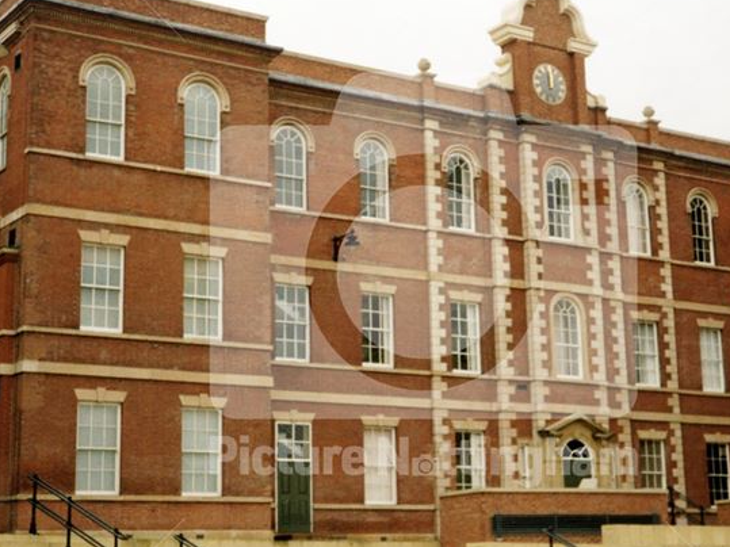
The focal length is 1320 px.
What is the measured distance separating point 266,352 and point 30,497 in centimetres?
643

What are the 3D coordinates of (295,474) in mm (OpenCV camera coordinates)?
(-1646, 4806, 31552)

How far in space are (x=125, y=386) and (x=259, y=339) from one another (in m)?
3.45

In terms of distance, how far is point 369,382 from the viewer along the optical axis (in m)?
33.3

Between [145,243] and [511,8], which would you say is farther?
[511,8]

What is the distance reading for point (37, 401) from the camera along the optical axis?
91.0 feet

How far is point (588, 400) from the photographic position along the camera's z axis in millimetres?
36460

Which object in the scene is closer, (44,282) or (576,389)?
(44,282)

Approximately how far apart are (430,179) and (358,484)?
333 inches

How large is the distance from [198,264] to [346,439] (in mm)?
5877

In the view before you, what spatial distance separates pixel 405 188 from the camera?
35.0 metres

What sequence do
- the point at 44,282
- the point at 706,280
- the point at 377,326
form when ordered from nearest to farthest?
the point at 44,282 < the point at 377,326 < the point at 706,280

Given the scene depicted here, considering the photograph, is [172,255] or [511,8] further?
[511,8]

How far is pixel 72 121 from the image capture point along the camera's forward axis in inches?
1155

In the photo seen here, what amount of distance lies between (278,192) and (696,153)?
1538 centimetres

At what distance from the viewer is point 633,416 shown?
37.6m

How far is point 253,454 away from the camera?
29.9m

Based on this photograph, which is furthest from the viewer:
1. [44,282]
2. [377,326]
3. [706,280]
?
[706,280]

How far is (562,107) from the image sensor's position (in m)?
38.0

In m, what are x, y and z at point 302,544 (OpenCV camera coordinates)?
(-1.31, 5.72, 27.81)

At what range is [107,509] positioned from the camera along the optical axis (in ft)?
90.9

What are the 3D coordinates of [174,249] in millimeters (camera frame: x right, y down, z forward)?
(-4320, -537, 30070)

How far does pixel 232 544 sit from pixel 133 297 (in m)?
6.13
